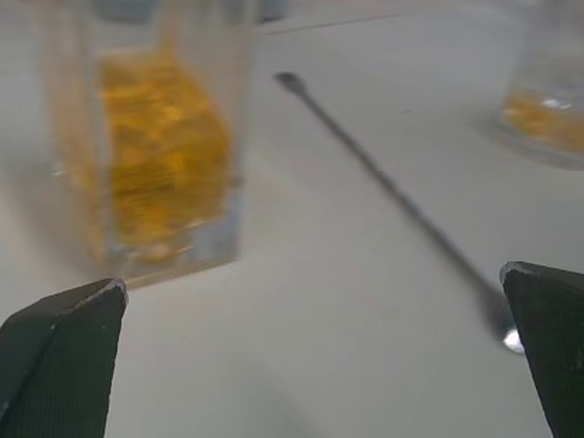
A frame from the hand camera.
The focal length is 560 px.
How much more remote from the camera is point (463, 267) than point (2, 409) (meters)? Number only. Answer: 0.171
depth of point (221, 294)
I need it in meters. Number only. Answer: 0.201
0.12 metres: is point (174, 204) farther than that from the camera? Answer yes or no. Answer: yes
From where the camera sits, does point (246, 281) lie nearer than point (581, 7)? Answer yes or no. Answer: yes
Check: point (48, 314) nearer than 0.03 metres to camera? Answer yes or no. Answer: no
Tell me the distance between point (246, 281) and point (48, 314). I need it in meters. Number only. Answer: 0.136
